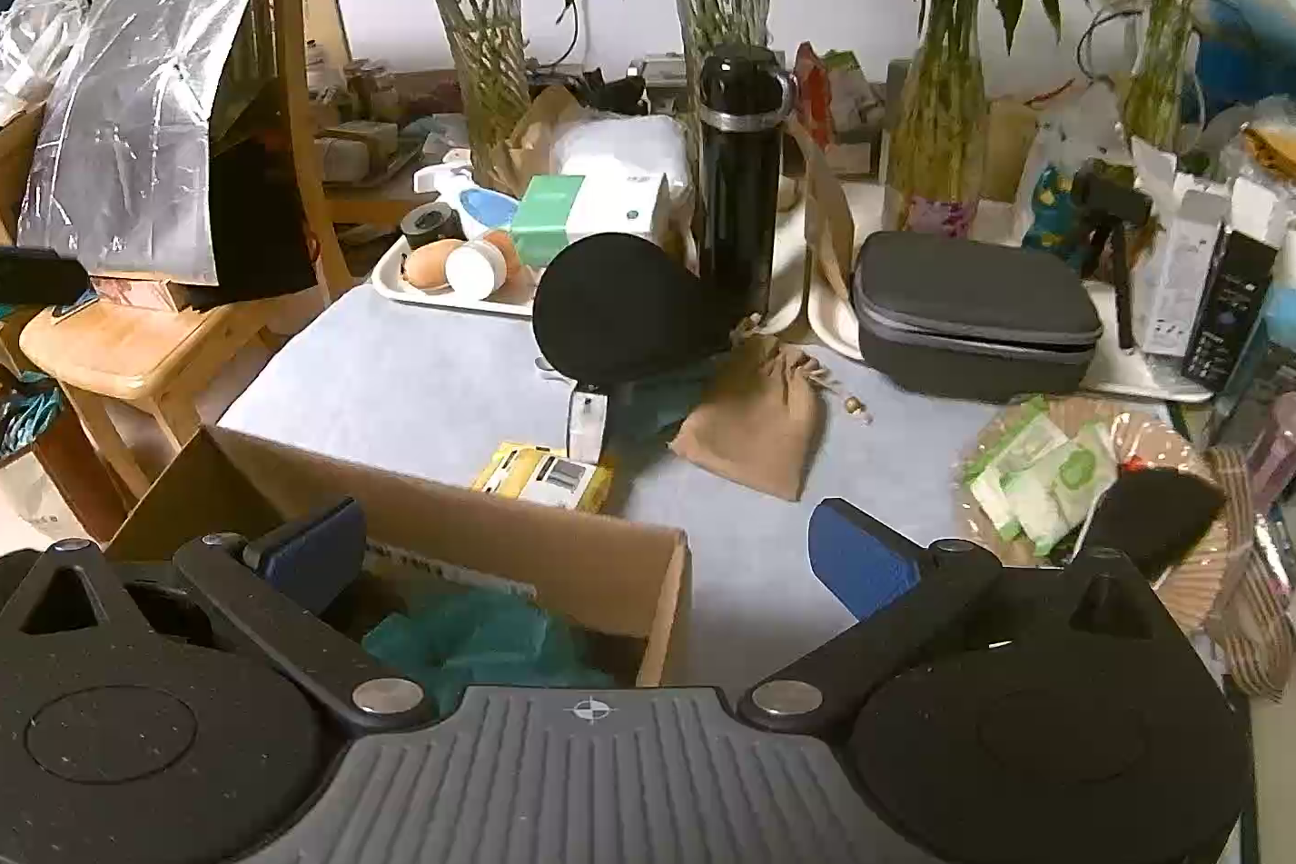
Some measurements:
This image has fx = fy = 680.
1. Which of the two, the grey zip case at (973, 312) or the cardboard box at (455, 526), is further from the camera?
The grey zip case
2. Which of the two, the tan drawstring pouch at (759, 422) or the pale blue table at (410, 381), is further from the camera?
The pale blue table
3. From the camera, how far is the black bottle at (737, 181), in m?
About 0.505 m
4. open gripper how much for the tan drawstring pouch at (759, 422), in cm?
About 9.2 cm
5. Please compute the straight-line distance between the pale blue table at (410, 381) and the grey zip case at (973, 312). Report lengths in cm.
About 46.3 cm
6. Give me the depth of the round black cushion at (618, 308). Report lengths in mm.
About 466 mm
